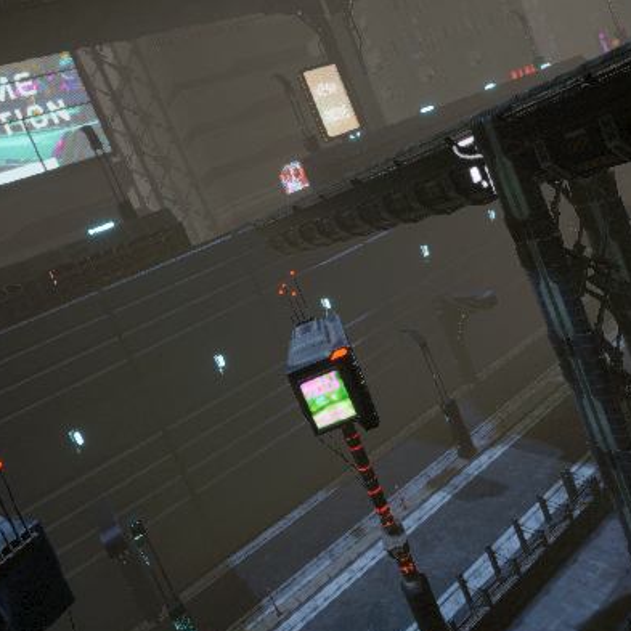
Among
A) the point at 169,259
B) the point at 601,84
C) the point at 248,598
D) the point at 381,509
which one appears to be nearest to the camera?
the point at 601,84

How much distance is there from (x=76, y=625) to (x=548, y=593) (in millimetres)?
15743

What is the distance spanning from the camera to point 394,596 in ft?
54.0

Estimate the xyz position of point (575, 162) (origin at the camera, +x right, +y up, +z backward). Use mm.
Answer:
(5078, 3047, -10117)

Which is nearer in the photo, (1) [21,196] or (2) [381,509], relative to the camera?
(2) [381,509]

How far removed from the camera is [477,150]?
1196cm

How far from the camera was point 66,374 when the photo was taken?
60.8 feet

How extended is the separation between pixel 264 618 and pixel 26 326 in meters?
12.8

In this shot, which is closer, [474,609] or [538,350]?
[474,609]

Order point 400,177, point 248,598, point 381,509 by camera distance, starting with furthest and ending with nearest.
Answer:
point 248,598 → point 400,177 → point 381,509

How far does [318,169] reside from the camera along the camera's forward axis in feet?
82.5

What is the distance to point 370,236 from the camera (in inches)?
991

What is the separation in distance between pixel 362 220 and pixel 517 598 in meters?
11.0

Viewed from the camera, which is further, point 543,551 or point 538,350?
point 538,350

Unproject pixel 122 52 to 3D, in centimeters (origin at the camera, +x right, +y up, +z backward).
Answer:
(-1622, 2219, -4045)

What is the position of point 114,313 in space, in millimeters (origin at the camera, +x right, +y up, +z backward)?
(-7711, 146, -19329)

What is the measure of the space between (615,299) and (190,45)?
1155 inches

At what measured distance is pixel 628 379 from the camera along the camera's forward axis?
41.4ft

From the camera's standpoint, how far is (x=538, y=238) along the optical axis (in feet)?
38.4

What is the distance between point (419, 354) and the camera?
26.5 m

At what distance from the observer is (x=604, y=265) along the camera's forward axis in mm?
12320

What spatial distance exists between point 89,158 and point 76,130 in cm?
171

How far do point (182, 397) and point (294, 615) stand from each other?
856 cm
